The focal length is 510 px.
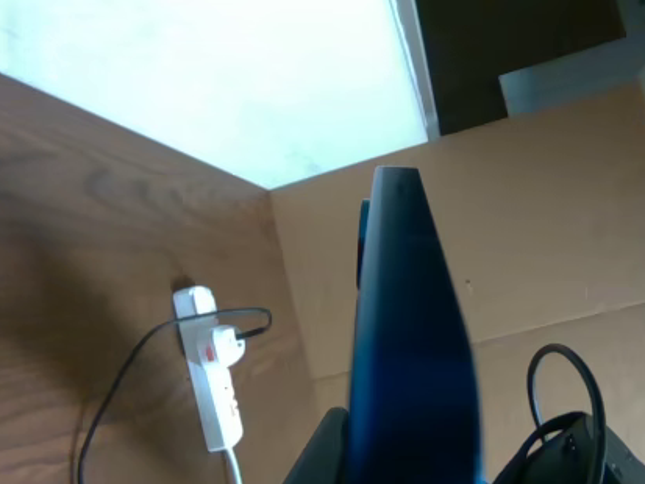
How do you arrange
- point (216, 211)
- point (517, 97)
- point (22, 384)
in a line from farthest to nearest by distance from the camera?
1. point (517, 97)
2. point (216, 211)
3. point (22, 384)

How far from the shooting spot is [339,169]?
3.495 ft

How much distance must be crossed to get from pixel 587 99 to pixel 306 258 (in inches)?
25.07

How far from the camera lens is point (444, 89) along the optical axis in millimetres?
1005

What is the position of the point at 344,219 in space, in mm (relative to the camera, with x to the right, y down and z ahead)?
(48, -46, 1057)

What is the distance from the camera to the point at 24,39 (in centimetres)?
46.0

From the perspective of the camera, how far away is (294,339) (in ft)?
3.413

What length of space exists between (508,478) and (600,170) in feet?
2.655

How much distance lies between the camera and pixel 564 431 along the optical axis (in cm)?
25.4

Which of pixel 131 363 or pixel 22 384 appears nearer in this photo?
pixel 22 384

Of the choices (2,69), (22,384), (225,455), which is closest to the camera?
(22,384)

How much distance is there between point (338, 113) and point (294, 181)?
0.355 m

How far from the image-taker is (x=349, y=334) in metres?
1.044

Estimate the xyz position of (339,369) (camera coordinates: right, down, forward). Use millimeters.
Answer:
(38, 264, 1049)

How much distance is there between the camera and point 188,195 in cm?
77.7

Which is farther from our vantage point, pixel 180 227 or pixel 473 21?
pixel 473 21

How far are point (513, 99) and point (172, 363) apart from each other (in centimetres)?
78.1

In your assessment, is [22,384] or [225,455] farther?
[225,455]

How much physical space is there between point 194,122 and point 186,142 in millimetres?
71

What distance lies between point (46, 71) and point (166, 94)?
0.406 ft

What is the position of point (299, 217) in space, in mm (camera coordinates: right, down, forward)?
(-46, -51, 1093)

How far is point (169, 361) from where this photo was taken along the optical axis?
0.620m

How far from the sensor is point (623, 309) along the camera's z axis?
0.881 meters
